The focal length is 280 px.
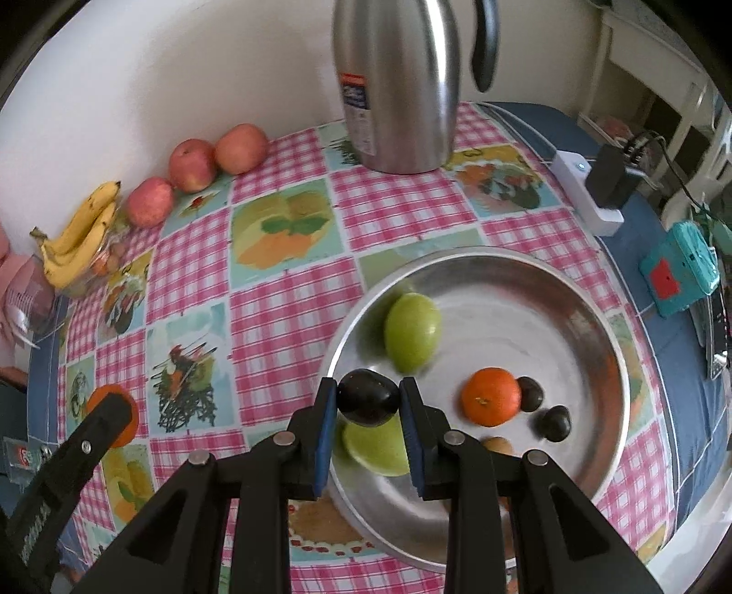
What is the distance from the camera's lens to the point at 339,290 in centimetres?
23.2

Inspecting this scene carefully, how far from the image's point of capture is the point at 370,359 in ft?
0.655

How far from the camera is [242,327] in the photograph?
0.758 feet

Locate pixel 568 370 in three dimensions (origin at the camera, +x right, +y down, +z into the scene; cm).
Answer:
(16.3, 4.5, 17.8)

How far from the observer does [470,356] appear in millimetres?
199

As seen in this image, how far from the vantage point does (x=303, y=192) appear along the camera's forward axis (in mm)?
281

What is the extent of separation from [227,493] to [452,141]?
344 millimetres

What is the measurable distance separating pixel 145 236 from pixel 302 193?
260mm

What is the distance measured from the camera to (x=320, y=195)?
0.904 ft

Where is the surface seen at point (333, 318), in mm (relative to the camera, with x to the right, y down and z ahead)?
(-25, 3, 224)

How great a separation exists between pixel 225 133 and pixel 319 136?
0.425 feet

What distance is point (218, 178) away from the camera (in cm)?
32.8

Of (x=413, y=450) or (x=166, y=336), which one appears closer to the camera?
(x=413, y=450)

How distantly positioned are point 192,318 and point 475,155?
0.365 meters

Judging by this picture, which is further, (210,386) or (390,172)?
(390,172)

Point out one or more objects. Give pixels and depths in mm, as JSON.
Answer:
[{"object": "tray", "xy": [595, 311], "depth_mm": 163}]

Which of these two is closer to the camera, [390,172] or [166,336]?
[166,336]

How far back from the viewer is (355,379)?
0.371ft
